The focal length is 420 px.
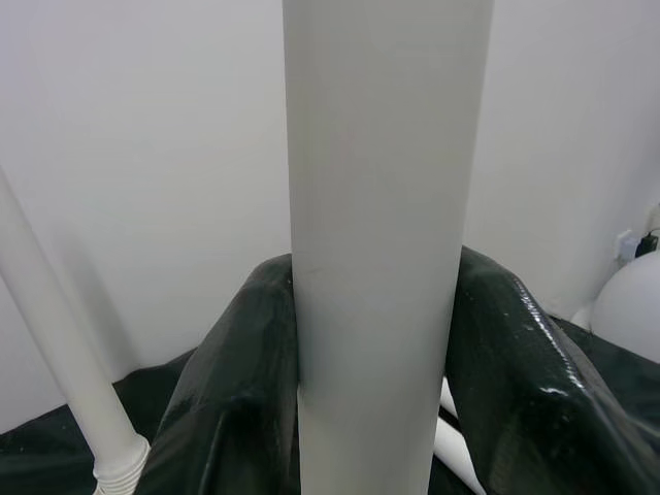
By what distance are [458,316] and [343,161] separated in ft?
0.116

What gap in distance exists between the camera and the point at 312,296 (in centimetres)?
7.5

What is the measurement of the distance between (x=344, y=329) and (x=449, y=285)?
2.0cm

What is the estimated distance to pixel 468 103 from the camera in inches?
2.56

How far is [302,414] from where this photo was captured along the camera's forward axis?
0.286 ft

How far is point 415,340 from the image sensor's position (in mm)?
75

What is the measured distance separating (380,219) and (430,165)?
0.038ft

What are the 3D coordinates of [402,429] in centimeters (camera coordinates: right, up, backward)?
(1.4, -3.6, -8.3)

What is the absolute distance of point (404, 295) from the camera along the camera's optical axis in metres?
0.072

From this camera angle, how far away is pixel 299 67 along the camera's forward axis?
6.5 cm

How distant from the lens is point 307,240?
73 millimetres

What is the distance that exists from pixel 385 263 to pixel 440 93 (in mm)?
28

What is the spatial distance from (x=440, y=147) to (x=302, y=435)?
65mm

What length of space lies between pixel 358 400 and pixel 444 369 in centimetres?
1.9

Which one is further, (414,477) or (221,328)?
(414,477)

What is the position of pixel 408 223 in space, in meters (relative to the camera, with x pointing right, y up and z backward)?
(0.012, 0.004, -0.068)

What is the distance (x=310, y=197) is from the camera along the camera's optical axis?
70 millimetres

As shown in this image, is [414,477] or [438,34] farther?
[414,477]

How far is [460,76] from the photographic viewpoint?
63 millimetres

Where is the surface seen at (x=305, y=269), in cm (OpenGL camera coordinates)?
(-0.5, -0.4, -7.5)
